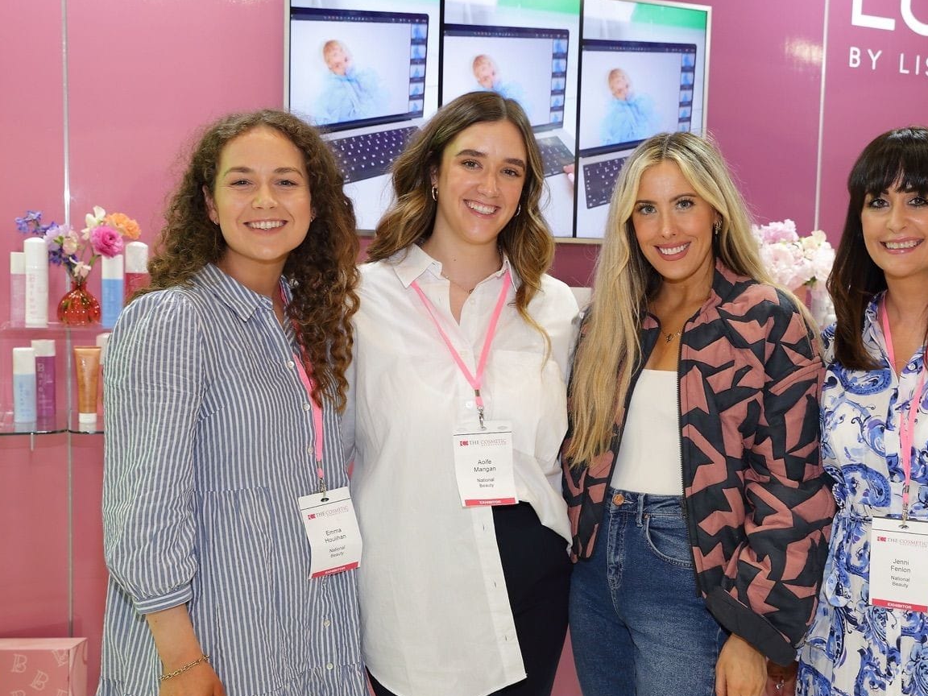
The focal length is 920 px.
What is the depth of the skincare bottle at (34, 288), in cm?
290.4
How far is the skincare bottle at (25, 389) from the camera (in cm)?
290.0
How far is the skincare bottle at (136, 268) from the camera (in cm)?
299.8
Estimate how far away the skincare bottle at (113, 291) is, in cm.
294.7
